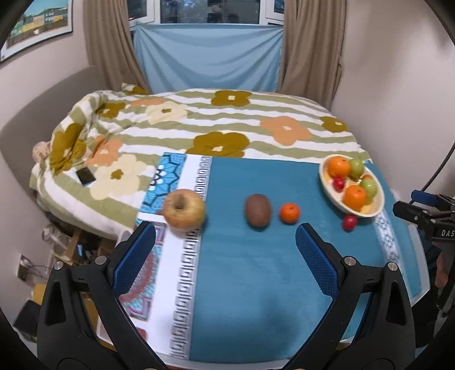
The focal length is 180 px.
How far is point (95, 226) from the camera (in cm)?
49.7
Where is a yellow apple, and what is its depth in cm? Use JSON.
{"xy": [184, 209], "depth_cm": 26.0}
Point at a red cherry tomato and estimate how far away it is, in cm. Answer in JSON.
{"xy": [350, 222], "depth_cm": 27.5}
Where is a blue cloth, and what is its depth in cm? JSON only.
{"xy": [256, 270], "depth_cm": 24.5}
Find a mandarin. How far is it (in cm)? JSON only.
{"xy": [289, 213], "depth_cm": 29.2}
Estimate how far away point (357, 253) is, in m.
0.25
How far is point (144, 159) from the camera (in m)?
0.71
